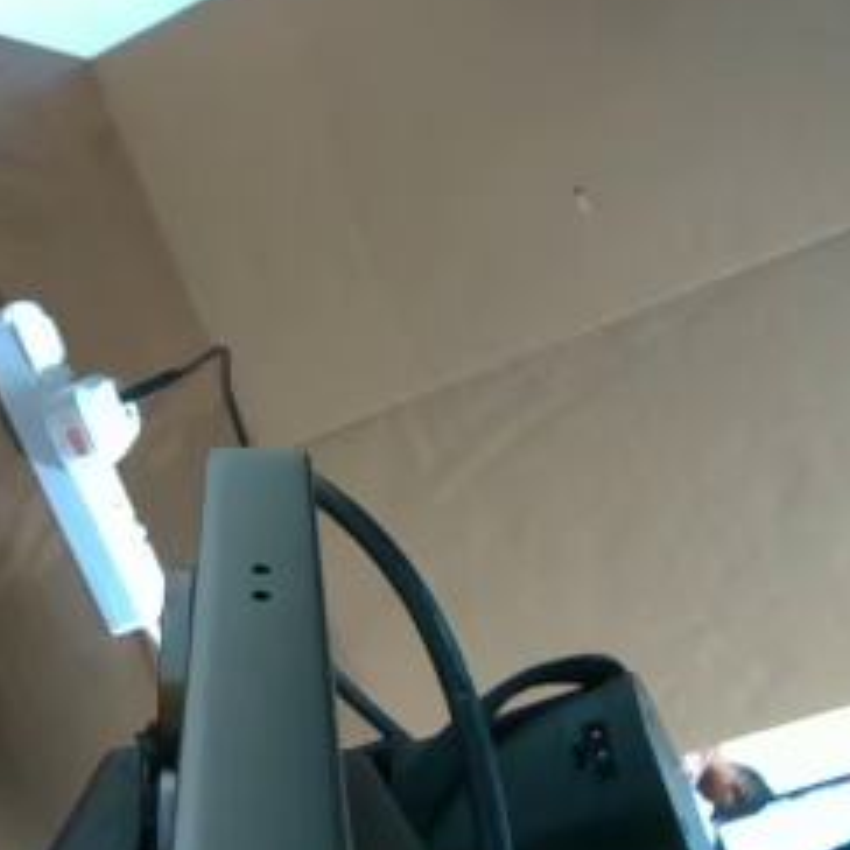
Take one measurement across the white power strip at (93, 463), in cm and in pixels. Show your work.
True size ≈ 5.8 cm
Endpoints: (44, 487), (132, 445)
Size in the image = √((132 − 44)² + (487 − 445)²) = 98 px
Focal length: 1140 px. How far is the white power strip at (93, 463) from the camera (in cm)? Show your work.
Depth = focal length × true size / size in the image = 1140 × 5.8 / 98 = 67.5 cm
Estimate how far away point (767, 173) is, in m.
0.950
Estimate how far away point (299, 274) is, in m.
1.058
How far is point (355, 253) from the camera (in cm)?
104.2
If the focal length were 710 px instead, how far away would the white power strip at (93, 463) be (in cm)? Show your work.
Depth = focal length × true size / size in the image = 710 × 5.8 / 98 = 42.0 cm
